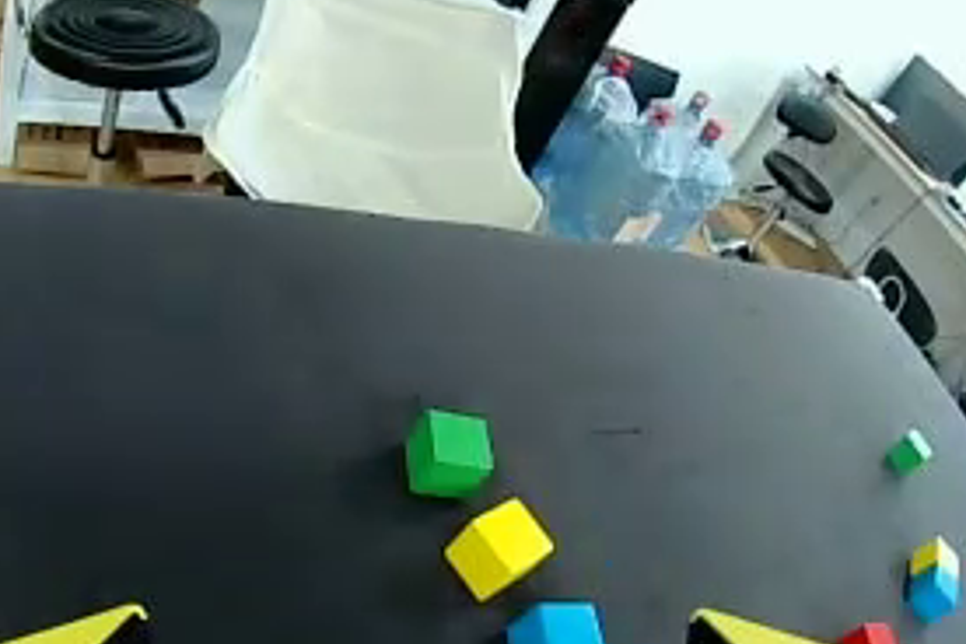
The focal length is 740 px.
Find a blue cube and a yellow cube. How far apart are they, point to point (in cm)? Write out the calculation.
Blue cube: at (558, 642), depth ≈ 28.8 cm
Yellow cube: at (502, 544), depth ≈ 31.2 cm
Difference in the image plane ≈ 4.4 cm
Depth difference = 31.2 - 28.8 = 2.4 cm
Straight-line distance = sqrt(difference in the image plane^2 + depth difference^2) = sqrt(4.4^2 + 2.4^2) = 5.0 cm
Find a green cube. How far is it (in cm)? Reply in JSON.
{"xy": [446, 449], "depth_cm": 33.7}
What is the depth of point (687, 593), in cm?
37.4
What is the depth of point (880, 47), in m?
2.592
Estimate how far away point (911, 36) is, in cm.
256.6
